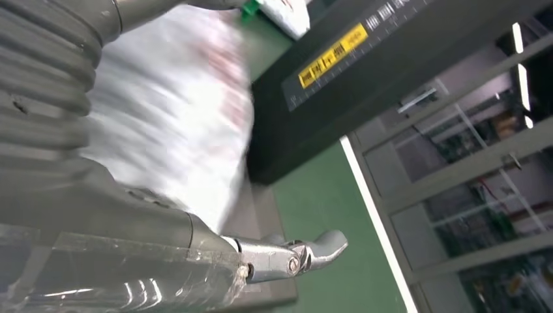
Seen from the camera, point (240,180) lies at a depth of 12.6 inches.
